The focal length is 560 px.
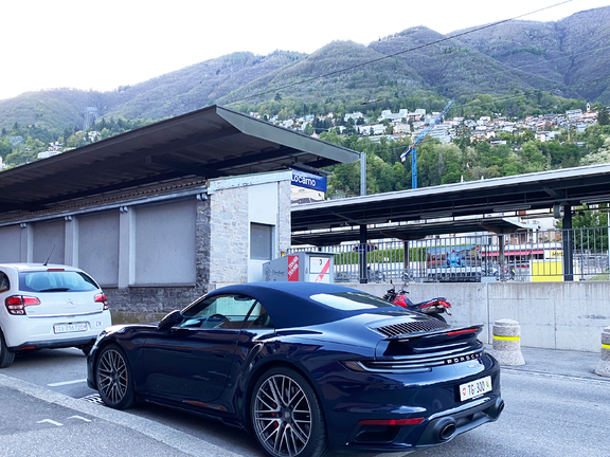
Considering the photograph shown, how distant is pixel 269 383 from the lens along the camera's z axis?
4.37m

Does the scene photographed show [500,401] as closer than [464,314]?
Yes

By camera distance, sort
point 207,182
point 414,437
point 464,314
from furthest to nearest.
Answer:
1. point 207,182
2. point 464,314
3. point 414,437

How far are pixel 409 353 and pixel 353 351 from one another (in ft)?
1.33

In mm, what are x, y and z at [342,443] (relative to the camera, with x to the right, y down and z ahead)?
(264, 1510, 3920)

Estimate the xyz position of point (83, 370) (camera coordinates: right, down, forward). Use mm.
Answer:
(-3313, 2127, 8379)

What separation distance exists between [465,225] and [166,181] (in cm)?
1773

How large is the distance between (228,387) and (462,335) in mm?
1960

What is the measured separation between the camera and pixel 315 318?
4.53 meters

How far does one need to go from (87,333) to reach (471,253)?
27.6ft

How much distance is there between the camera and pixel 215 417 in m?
4.79

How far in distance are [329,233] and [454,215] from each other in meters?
8.39

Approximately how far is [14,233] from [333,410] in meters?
20.6

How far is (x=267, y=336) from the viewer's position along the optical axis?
4541 millimetres

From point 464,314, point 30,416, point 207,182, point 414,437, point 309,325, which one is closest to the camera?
point 414,437

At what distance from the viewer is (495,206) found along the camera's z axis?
22.4m

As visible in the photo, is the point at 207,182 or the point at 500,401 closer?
the point at 500,401

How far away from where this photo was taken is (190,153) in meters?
16.0

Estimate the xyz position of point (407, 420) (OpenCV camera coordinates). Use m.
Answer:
(0.69, 1.30, 3.77)

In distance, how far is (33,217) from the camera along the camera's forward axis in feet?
66.2

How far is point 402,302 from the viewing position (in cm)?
1237

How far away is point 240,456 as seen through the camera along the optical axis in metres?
4.26

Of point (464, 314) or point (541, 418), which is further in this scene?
point (464, 314)
